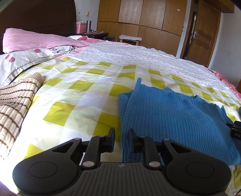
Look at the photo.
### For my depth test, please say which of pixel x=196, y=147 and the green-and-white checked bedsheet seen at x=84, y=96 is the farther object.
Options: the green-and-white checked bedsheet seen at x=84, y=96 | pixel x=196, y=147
the green-and-white checked bedsheet seen at x=84, y=96

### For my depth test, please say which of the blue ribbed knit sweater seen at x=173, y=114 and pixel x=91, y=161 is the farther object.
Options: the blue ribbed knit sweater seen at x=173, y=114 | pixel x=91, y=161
the blue ribbed knit sweater seen at x=173, y=114

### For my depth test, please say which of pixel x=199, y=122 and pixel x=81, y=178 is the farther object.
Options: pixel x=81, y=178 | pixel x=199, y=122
pixel x=199, y=122

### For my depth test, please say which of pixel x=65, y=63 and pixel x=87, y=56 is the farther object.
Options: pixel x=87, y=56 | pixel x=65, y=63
pixel x=87, y=56

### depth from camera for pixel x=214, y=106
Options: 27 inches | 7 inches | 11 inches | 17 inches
11 inches

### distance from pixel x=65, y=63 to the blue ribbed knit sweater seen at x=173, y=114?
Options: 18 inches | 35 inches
18 inches

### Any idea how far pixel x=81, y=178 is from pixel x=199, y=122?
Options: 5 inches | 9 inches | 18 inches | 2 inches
9 inches

